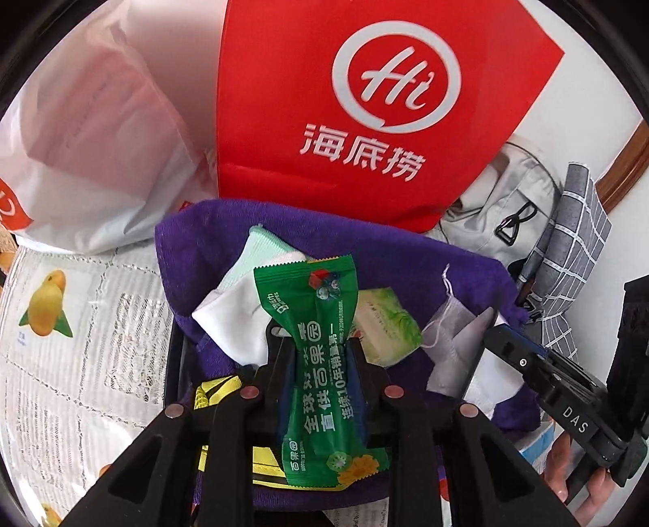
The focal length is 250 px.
Input: Can you tell how far the spot at (363,287) is from the camera?
Output: 0.211 m
Input: From the spot at (128,374), how far is the spot at (497,457)?
Output: 0.208 m
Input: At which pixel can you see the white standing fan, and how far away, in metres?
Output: I can't find the white standing fan in this picture.
Input: From where this photo was taken, how far away is the red bag at pixel (365,101)?
Output: 0.129 m
Input: Where in the image can you see the green-and-white tissue pack?
Output: (385,320)
Input: Please compare the purple towel at pixel (406,260) and the spot at (200,355) and say which is nearer to the camera.
Output: the spot at (200,355)
